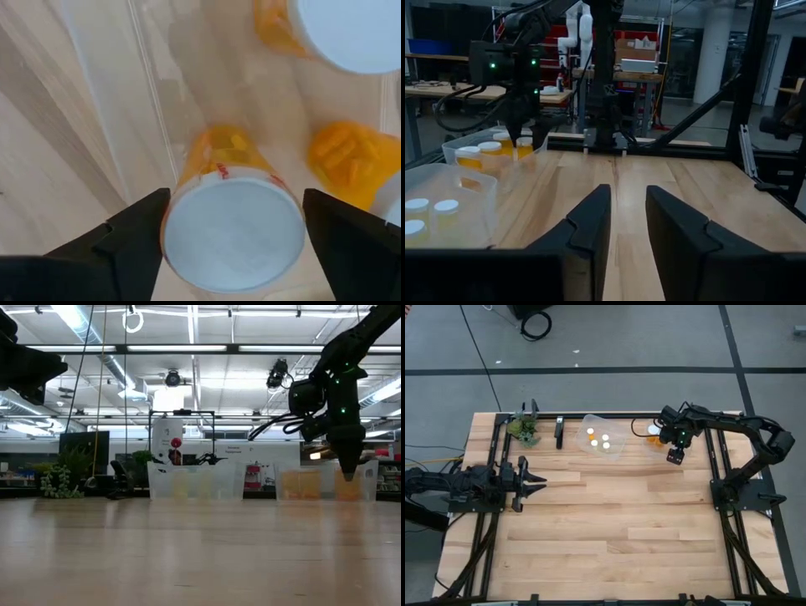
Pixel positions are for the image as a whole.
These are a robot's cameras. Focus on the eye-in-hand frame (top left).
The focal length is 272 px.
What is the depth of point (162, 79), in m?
0.138
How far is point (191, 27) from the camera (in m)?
0.130
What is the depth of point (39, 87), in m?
0.136
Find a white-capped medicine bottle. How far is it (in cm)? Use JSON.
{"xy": [231, 226], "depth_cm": 8.4}
